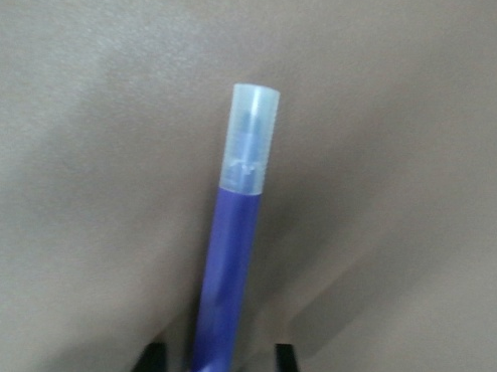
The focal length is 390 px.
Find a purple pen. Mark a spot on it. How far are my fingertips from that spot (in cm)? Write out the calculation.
Where the fingertips would meet: pixel (220, 365), depth ≈ 16.4 cm
Purple pen: pixel (226, 295), depth ≈ 13.7 cm
Forward = object depth - fingertip depth = 13.7 - 16.4 = -2.7 cm
Right of the fingertips ≈ 0.4 cm
Down from the fingertips ≈ -3.5 cm
Straight-line distance = √(forward² + right² + down²) = √((-2.7)² + 0.4² + (-3.5)²) = 4.4 cm
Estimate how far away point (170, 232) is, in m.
0.141
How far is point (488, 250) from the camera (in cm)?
16.6
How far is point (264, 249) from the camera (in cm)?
14.9
